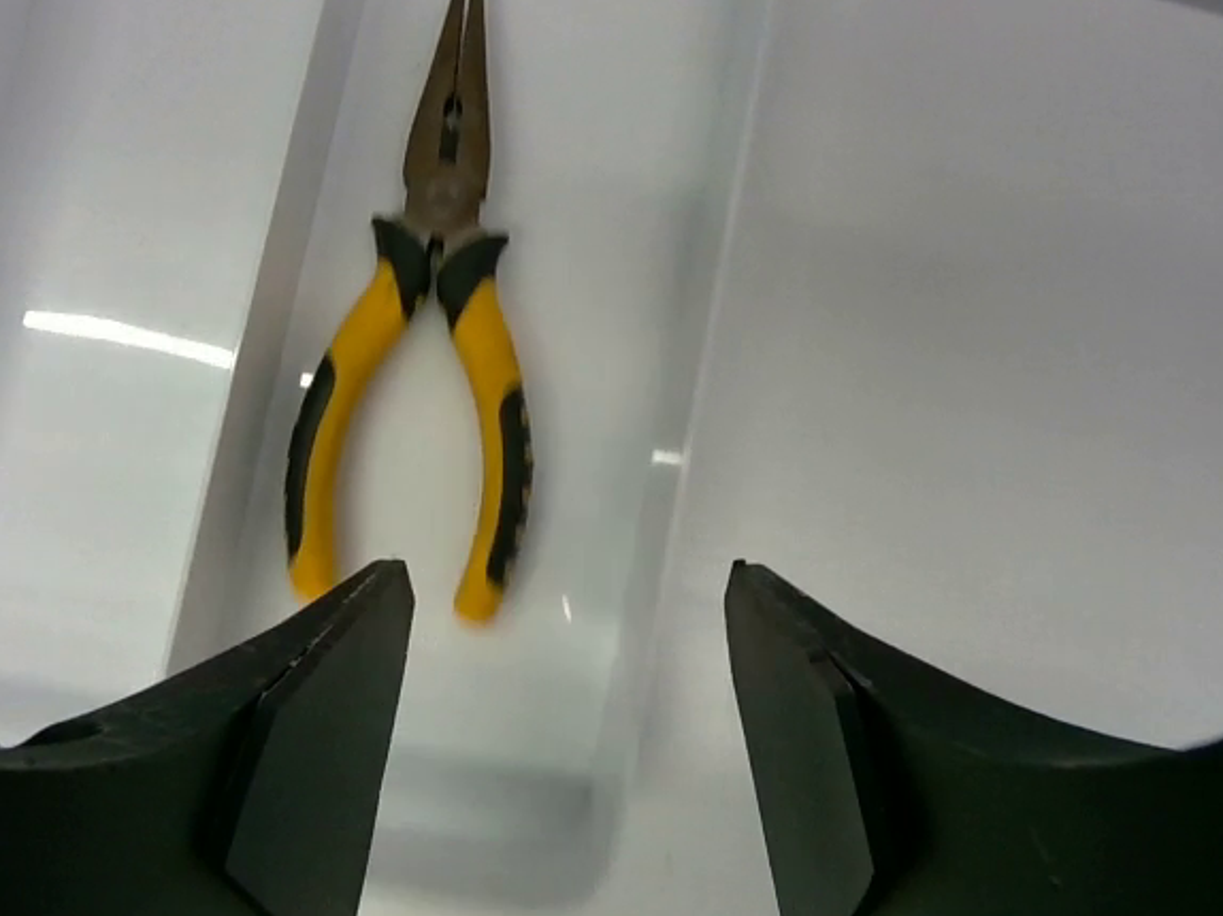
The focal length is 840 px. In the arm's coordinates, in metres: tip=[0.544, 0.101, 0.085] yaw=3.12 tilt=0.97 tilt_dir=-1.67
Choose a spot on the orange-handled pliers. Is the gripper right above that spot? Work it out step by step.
Orange-handled pliers: pixel (435, 248)
Spot straight below the gripper: (539, 572)
Error right in the image ≈ -0.027 m
Error up in the image ≈ 0.083 m
Image right, in the arm's axes = (cos(yaw), sin(yaw)) = (cos(3.12), sin(3.12)) = (-1.000, 0.022)
Image up, in the arm's axes = (-sin(yaw), cos(yaw)) = (-0.022, -1.000)
Move = error right × image right + error up × image up = -0.027 × (-1.000, 0.022) + 0.083 × (-0.022, -1.000) = (0.025, -0.084) m
Target = tip + move = (0.544, 0.101) + (0.025, -0.084) = (0.569, 0.017) m
Distance to move = √(0.025² + (-0.084)²) = 0.088 m
Lined up (within 0.02 m)? 0.088 ≥ 0.02, so no
